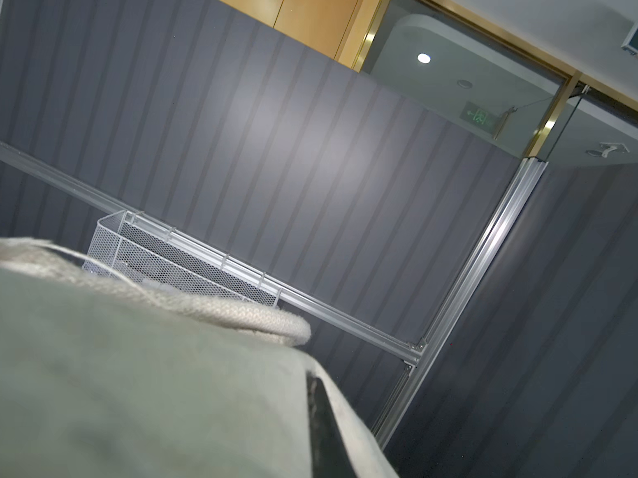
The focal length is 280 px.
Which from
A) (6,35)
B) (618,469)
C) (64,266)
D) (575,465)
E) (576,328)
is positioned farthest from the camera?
(6,35)

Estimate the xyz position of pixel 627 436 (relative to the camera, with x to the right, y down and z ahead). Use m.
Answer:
(0.346, 0.207, 0.332)

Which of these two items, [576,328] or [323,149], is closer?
[576,328]

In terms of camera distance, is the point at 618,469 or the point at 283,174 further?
the point at 283,174

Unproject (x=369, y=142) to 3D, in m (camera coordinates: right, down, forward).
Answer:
(0.109, -0.200, 0.614)

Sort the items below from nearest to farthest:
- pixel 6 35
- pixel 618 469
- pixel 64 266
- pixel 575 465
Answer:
pixel 64 266
pixel 618 469
pixel 575 465
pixel 6 35

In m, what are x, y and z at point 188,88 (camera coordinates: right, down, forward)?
(-0.286, -0.307, 0.585)

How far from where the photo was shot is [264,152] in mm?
613

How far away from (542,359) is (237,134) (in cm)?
67.6

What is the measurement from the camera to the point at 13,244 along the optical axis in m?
0.096

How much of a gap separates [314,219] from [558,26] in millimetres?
2119

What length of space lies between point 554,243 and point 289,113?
21.93 inches

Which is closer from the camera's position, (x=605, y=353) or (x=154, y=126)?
(x=605, y=353)

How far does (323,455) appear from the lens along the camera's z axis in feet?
0.205

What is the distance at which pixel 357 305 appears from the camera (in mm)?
692

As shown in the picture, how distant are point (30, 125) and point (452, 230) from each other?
0.998m

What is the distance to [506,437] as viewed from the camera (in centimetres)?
45.4

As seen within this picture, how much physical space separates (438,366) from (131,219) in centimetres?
77.9

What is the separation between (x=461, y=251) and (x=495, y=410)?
307 mm

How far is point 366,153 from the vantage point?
618 millimetres

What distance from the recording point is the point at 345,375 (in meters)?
0.728

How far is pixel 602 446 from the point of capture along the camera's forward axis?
0.348 meters

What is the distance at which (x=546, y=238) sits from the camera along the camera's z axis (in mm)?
532
